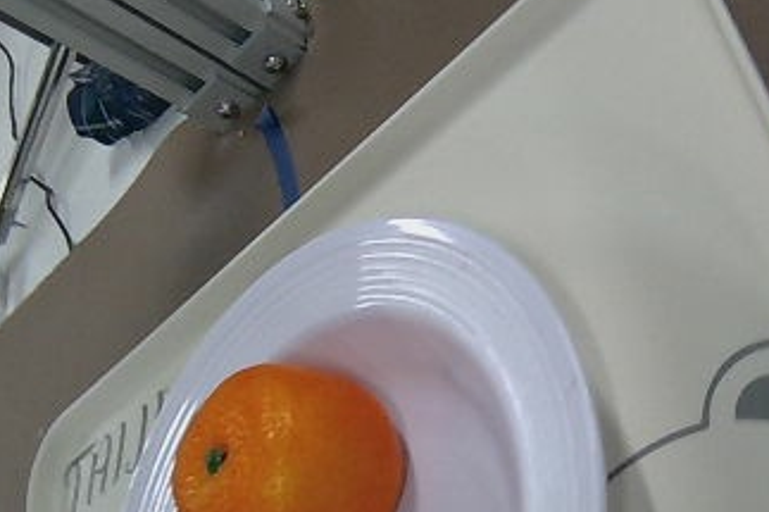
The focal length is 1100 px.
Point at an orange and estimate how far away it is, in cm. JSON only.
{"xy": [291, 456], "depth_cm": 30.5}
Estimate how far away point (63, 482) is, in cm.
48.7
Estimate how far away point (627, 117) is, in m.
0.316
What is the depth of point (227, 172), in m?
0.477
